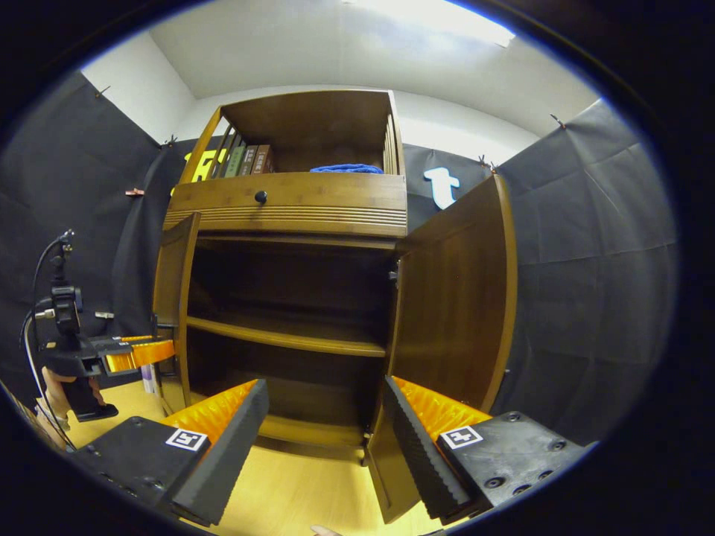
Say the depth of the small dark knob near (261, 196).
41.8 centimetres.
For this image, is the tall brown wooden shoe cabinet near (292, 205) less than 100 centimetres away from the camera?
Yes.
Camera distance of the point at (437, 235)?
26.3 centimetres.
